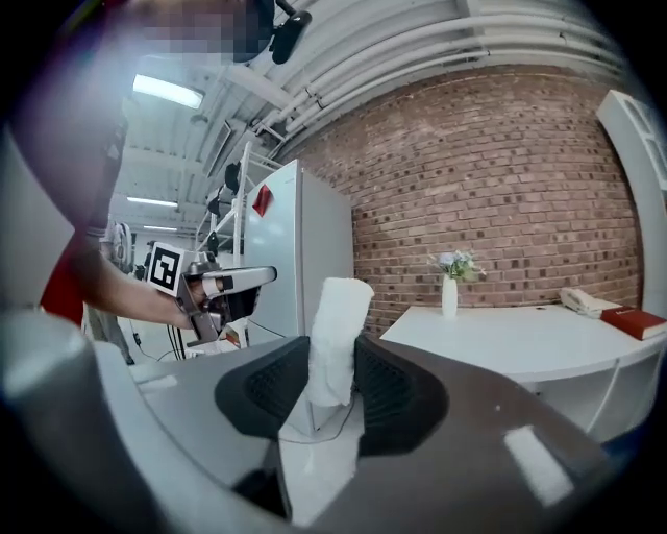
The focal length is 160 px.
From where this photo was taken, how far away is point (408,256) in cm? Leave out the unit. 94.7
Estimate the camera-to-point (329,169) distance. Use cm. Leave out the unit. 136.4
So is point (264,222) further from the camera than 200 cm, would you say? No.
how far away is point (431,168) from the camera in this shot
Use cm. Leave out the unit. 83.4
